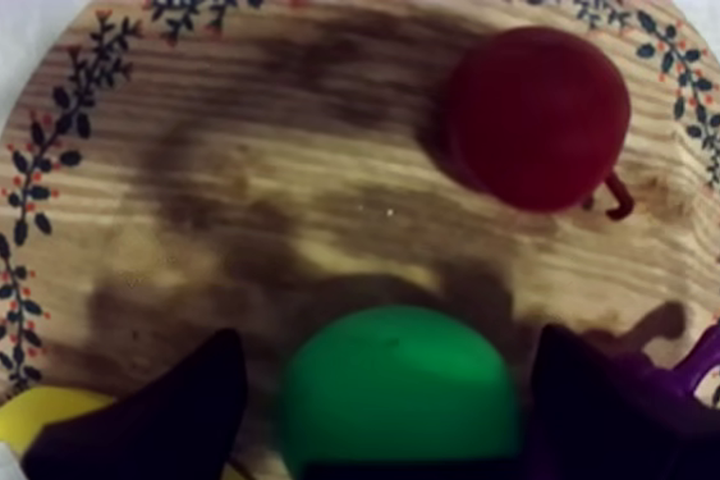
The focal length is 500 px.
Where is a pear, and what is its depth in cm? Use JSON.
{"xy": [397, 396], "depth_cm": 10.8}
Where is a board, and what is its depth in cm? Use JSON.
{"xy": [270, 167], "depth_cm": 14.6}
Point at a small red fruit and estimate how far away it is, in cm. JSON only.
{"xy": [539, 114], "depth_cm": 10.8}
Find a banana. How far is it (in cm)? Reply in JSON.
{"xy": [27, 415], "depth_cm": 12.7}
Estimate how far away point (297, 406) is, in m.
0.117
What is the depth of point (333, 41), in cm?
13.8
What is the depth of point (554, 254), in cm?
16.1
